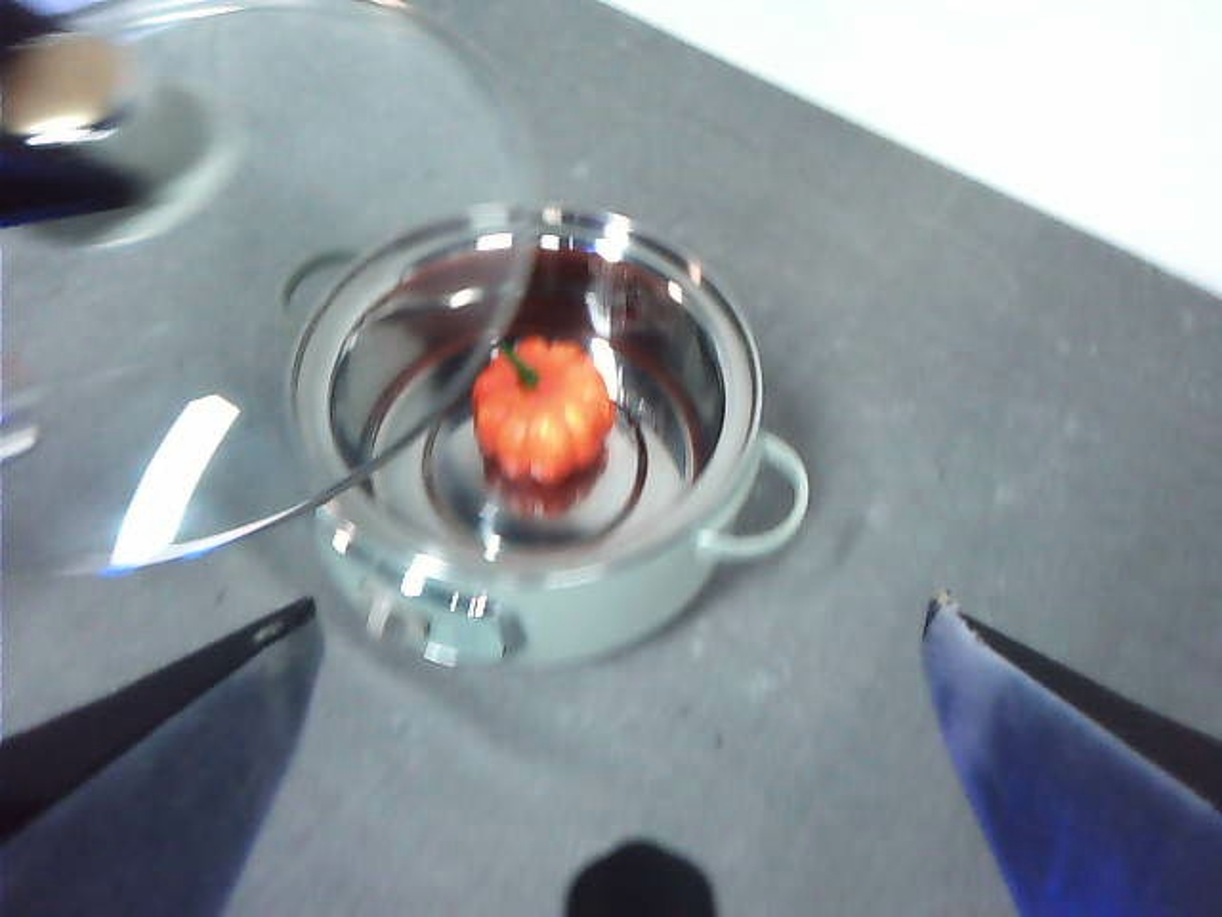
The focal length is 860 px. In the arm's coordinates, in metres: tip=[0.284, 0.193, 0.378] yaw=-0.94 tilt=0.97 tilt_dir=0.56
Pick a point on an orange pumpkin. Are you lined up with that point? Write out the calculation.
Orange pumpkin: pixel (545, 405)
Where the gripper would land if it went straight down: (547, 909)
Gap right in the image ≈ -0.018 m
Gap up in the image ≈ 0.221 m
Image right, in the arm's axes = (cos(yaw), sin(yaw)) = (cos(-0.94), sin(-0.94)) = (0.590, -0.808)
Image up, in the arm's axes = (-sin(yaw), cos(yaw)) = (0.808, 0.590)
Move = gap right × image right + gap up × image up = -0.018 × (0.590, -0.808) + 0.221 × (0.808, 0.590) = (0.168, 0.145) m
New position = tip + move = (0.284, 0.193) + (0.168, 0.145) = (0.452, 0.338) m
Distance to move = √(0.168² + 0.145²) = 0.222 m
Lined up (within 0.02 m)? 0.222 ≥ 0.02, so no
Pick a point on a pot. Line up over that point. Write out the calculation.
Pot: pixel (575, 612)
Where the gripper would land if it went straight down: (547, 909)
Gap right in the image ≈ 0.003 m
Gap up in the image ≈ 0.112 m
Image right, in the arm's axes = (cos(yaw), sin(yaw)) = (cos(-0.94), sin(-0.94)) = (0.590, -0.808)
Image up, in the arm's axes = (-sin(yaw), cos(yaw)) = (0.808, 0.590)
Move = gap right × image right + gap up × image up = 0.003 × (0.590, -0.808) + 0.112 × (0.808, 0.590) = (0.092, 0.064) m
New position = tip + move = (0.284, 0.193) + (0.092, 0.064) = (0.376, 0.257) m
Distance to move = √(0.092² + 0.064²) = 0.112 m
Lined up before moving (within 0.02 m)? 0.112 ≥ 0.02, so no
